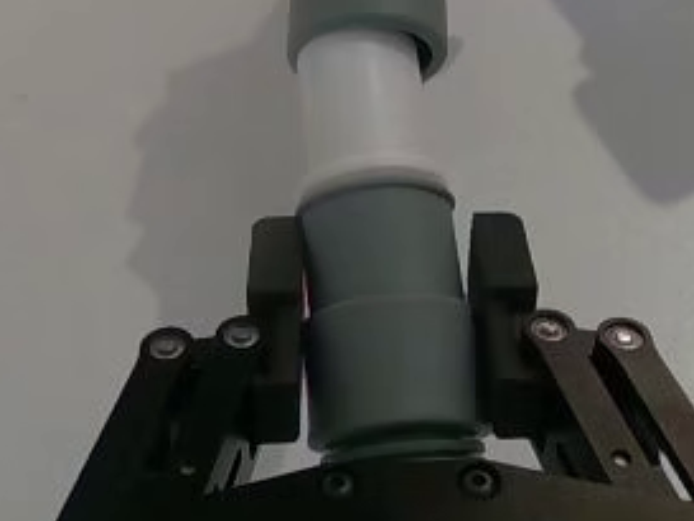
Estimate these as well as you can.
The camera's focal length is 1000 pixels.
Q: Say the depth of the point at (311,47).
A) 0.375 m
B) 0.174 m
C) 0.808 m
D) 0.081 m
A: B)
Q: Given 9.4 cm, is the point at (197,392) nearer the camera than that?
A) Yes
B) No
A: B)
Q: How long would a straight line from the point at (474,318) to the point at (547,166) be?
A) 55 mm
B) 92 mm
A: B)
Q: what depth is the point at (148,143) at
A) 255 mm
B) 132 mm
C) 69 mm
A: A)
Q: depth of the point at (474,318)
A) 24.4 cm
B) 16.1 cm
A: B)
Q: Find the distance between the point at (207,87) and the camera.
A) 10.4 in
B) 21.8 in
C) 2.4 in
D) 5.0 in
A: A)
